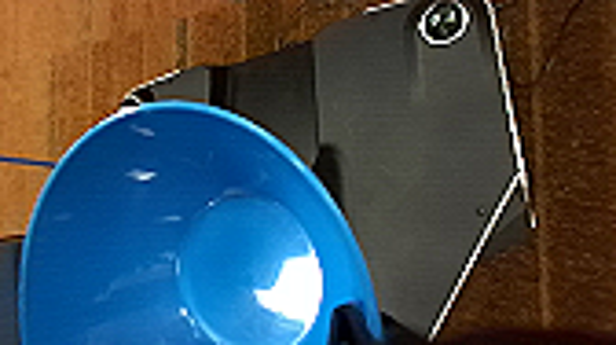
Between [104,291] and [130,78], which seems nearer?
[104,291]

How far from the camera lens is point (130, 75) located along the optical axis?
1057 millimetres

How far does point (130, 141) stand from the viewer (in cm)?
14.4

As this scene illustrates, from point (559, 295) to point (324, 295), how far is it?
643 millimetres

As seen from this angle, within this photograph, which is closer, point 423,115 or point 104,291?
point 104,291

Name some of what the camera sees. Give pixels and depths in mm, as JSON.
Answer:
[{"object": "bright blue bowl", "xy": [188, 244], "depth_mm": 185}]

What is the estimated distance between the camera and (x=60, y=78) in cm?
119.6

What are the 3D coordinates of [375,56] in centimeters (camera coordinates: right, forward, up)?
(9.2, 44.4, 15.5)

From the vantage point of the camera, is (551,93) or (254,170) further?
(551,93)

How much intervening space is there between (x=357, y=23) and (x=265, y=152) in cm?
39.7

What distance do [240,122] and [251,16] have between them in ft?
2.849

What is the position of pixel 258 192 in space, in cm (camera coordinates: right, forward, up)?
(-2.6, 17.4, -1.1)

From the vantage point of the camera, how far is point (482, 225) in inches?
14.05

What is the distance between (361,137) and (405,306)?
21.1cm

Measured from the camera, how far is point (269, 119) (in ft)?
1.806

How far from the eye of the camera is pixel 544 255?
606 millimetres

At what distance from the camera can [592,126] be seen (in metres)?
0.591

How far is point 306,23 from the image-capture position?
32.30 inches
